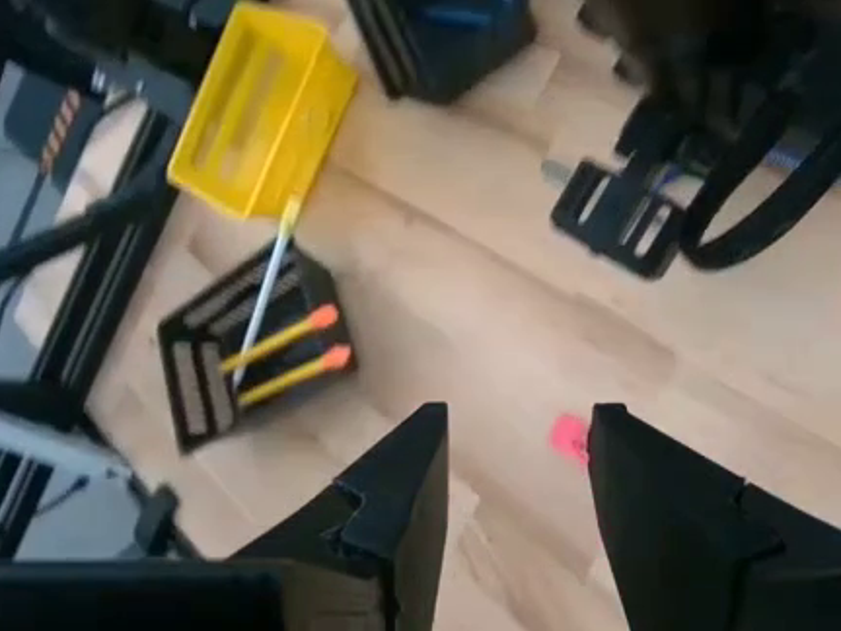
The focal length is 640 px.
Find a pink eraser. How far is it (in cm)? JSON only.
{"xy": [569, 435], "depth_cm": 37.5}
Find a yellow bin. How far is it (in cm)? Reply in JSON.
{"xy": [279, 82], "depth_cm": 53.7}
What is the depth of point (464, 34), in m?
0.451
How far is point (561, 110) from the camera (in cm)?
41.1
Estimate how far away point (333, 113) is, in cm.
49.3
